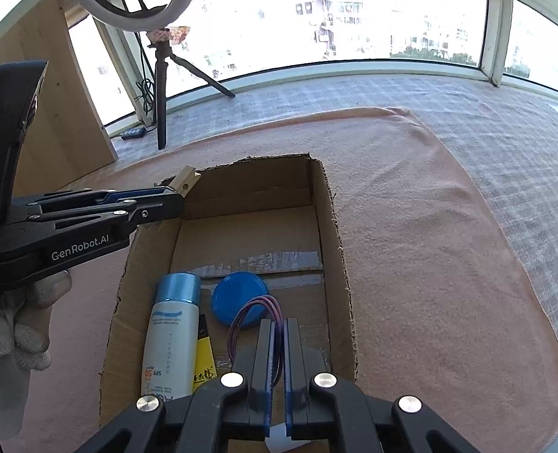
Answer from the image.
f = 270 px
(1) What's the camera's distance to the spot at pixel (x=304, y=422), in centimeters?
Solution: Approximately 5.9cm
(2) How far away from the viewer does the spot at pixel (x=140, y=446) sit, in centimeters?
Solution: Approximately 4.2cm
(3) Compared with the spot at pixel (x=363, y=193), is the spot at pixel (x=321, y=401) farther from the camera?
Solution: No
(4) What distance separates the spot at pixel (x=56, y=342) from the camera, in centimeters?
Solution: Approximately 23.0cm
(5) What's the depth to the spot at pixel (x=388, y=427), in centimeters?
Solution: Approximately 5.6cm
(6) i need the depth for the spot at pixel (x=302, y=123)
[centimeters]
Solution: Approximately 40.1cm
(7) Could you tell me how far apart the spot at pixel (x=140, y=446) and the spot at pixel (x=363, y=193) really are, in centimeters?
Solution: Approximately 29.6cm
